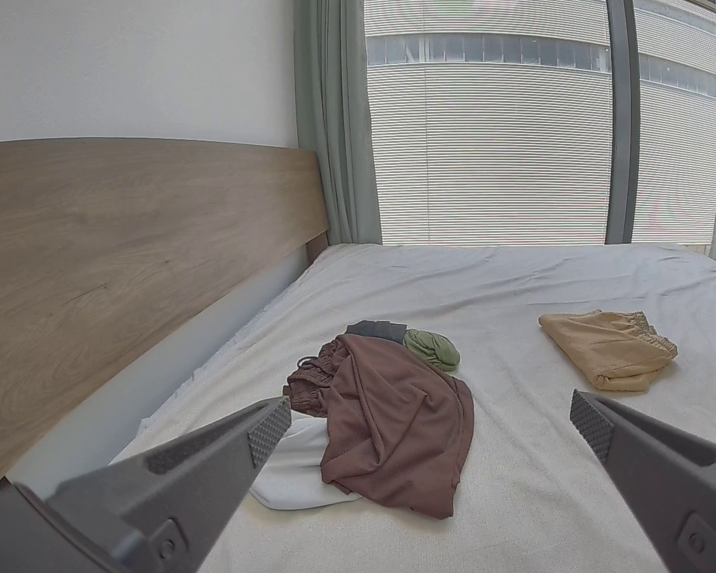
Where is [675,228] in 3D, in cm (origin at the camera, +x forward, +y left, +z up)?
(109.8, -179.8, 28.6)

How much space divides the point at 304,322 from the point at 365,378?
35.6cm

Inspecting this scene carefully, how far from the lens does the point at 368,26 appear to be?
1.245 metres

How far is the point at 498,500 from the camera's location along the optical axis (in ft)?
1.035

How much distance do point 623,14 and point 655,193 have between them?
1028mm

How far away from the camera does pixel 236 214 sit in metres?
0.838

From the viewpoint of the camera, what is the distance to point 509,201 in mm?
1399

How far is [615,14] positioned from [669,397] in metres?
1.906

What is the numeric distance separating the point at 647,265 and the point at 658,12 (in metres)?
1.532

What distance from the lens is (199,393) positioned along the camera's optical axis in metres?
0.549

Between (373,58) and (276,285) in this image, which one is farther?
(373,58)

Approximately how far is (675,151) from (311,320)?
6.577ft

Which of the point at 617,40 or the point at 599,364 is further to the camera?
the point at 617,40

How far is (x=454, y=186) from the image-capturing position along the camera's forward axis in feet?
4.706

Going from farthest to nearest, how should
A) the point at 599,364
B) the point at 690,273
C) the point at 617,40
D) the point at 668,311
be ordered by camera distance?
the point at 617,40, the point at 690,273, the point at 668,311, the point at 599,364

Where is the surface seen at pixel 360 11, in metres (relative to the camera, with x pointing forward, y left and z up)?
(1.074, 0.055, 1.269)

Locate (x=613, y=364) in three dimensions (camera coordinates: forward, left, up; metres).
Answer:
(0.432, -0.466, -0.164)

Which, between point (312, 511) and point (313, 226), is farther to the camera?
point (313, 226)

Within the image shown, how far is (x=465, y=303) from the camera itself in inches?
32.26

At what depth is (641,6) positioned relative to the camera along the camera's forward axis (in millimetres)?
715

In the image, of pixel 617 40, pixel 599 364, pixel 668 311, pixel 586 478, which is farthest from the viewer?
pixel 617 40

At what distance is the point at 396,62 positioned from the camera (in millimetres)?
1285

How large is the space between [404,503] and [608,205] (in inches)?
70.43
